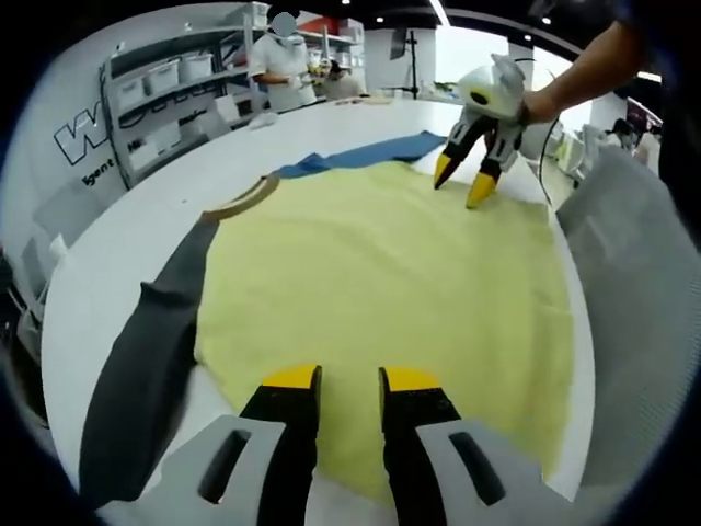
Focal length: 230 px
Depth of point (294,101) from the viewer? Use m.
In this image, the depth of point (294,101) is roughly 1.273 metres.
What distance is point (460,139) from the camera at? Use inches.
From the viewpoint of this photo, point (460,139) is 10.0 inches away.
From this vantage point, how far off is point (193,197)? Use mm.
Measured from the camera, point (193,197) is 337 millimetres away.
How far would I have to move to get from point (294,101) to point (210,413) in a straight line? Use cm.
A straight line from point (294,101) to point (210,413) would be 170.2 centimetres long.
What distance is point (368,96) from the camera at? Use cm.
The distance from the camera to point (368,96) is 165.4 centimetres.
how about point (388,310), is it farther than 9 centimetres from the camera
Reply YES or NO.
YES
